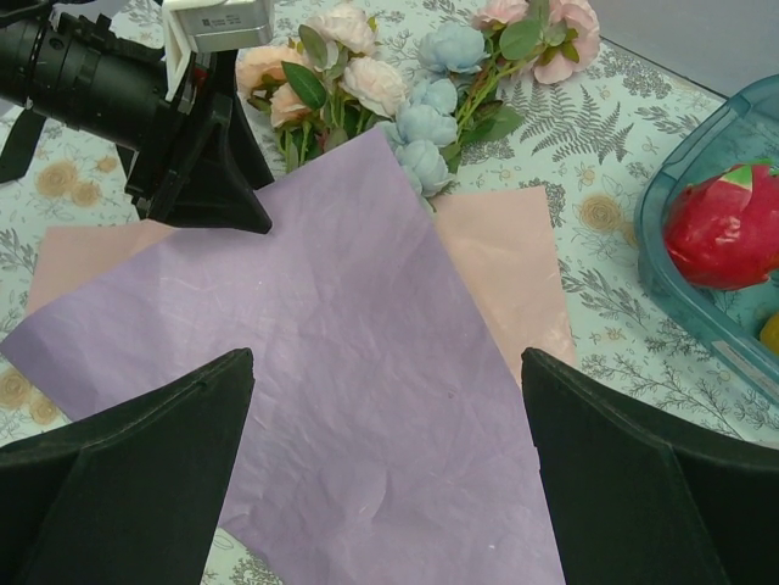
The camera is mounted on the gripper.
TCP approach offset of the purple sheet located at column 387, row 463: 5.2 cm
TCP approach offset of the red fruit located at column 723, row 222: 19.0 cm
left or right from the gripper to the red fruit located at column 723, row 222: right
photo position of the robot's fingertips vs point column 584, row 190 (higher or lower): lower
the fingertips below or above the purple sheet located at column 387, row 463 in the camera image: above
